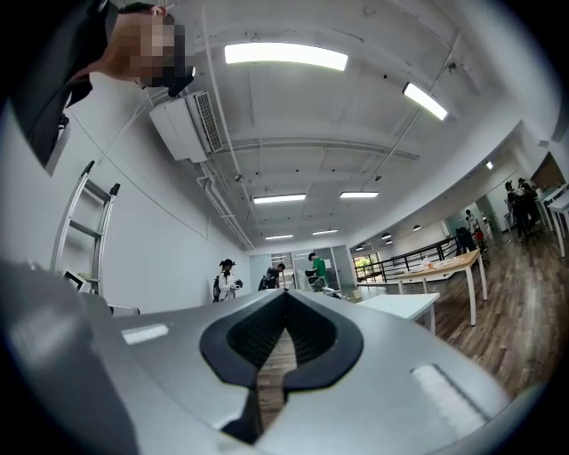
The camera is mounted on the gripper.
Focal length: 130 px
Let me know how far beyond the white table @ (402,304) the spot at pixel (258,183) sits along the viewing direction. Measure in m.
=> 2.83
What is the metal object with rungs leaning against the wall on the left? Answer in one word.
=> Ladder
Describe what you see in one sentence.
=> A gripper with black jaws points into a large white-walled room with ceiling lights, tables, a wood-look floor and several people in the background.
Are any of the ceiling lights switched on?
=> Yes, several ceiling lights are on.
Camera distance of the spot at pixel (258,141)? Measure in m.
=> 2.13
the depth at the spot at pixel (313,119)? Measure in m.
=> 1.97
What's the depth to the spot at pixel (325,211)? Measure in m.
=> 5.83
